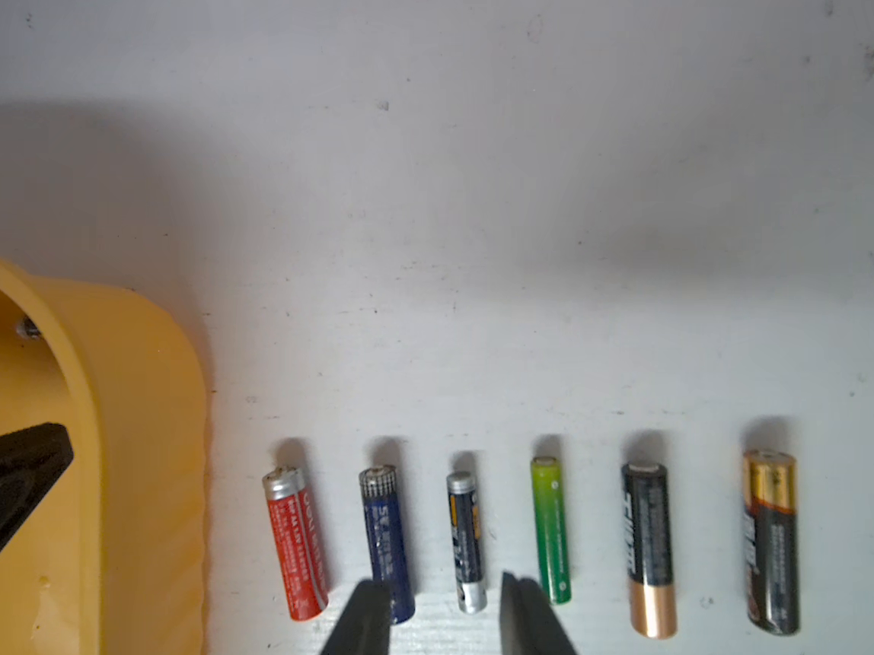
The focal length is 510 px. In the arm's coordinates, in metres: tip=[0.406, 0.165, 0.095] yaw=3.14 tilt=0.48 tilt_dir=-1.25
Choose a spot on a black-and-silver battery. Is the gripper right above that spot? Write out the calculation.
Black-and-silver battery: at (461, 480)
Going straight down, the gripper lands at: (478, 472)
Gap right in the picture ≈ -0.005 m
Gap up in the picture ≈ -0.001 m
Picture right, in the arm's axes = (cos(yaw), sin(yaw)) = (cos(3.14), sin(3.14)) = (-1.000, 0.002)
Picture up, in the arm's axes = (-sin(yaw), cos(yaw)) = (-0.002, -1.000)
Move = gap right × picture right + gap up × picture up = -0.005 × (-1.000, 0.002) + (-0.001) × (-0.002, -1.000) = (0.005, 0.001) m
Target = tip + move = (0.406, 0.165) + (0.005, 0.001) = (0.411, 0.166) m
Distance to move = √(0.005² + 0.001²) = 0.005 m
Lined up (within 0.02 m)? 0.005 < 0.02, so yes
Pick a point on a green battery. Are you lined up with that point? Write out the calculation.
Green battery: at (542, 467)
Going straight down, the gripper lands at: (478, 472)
Gap right in the picture ≈ 0.021 m
Gap up in the picture ≈ 0.005 m
Picture right, in the arm's axes = (cos(yaw), sin(yaw)) = (cos(3.14), sin(3.14)) = (-1.000, 0.002)
Picture up, in the arm's axes = (-sin(yaw), cos(yaw)) = (-0.002, -1.000)
Move = gap right × picture right + gap up × picture up = 0.021 × (-1.000, 0.002) + 0.005 × (-0.002, -1.000) = (-0.021, -0.005) m
Target = tip + move = (0.406, 0.165) + (-0.021, -0.005) = (0.385, 0.160) m
Distance to move = √((-0.021)² + (-0.005)²) = 0.022 m
Lined up (within 0.02 m)? 0.022 ≥ 0.02, so no
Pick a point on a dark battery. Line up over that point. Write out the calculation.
Dark battery: at (770, 496)
Going straight down, the gripper lands at: (478, 472)
Gap right in the picture ≈ 0.087 m
Gap up in the picture ≈ 0.001 m
Picture right, in the arm's axes = (cos(yaw), sin(yaw)) = (cos(3.14), sin(3.14)) = (-1.000, 0.002)
Picture up, in the arm's axes = (-sin(yaw), cos(yaw)) = (-0.002, -1.000)
Move = gap right × picture right + gap up × picture up = 0.087 × (-1.000, 0.002) + 0.001 × (-0.002, -1.000) = (-0.087, -0.001) m
Target = tip + move = (0.406, 0.165) + (-0.087, -0.001) = (0.319, 0.164) m
Distance to move = √((-0.087)² + (-0.001)²) = 0.087 m
Lined up already (within 0.02 m)? 0.087 ≥ 0.02, so no
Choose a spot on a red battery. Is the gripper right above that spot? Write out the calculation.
Red battery: at (288, 499)
Going straight down, the gripper lands at: (478, 472)
Gap right in the picture ≈ -0.064 m
Gap up in the picture ≈ -0.009 m
Picture right, in the arm's axes = (cos(yaw), sin(yaw)) = (cos(3.14), sin(3.14)) = (-1.000, 0.002)
Picture up, in the arm's axes = (-sin(yaw), cos(yaw)) = (-0.002, -1.000)
Move = gap right × picture right + gap up × picture up = -0.064 × (-1.000, 0.002) + (-0.009) × (-0.002, -1.000) = (0.064, 0.009) m
Target = tip + move = (0.406, 0.165) + (0.064, 0.009) = (0.470, 0.174) m
Distance to move = √(0.064² + 0.009²) = 0.065 m
Lined up (within 0.02 m)? 0.065 ≥ 0.02, so no
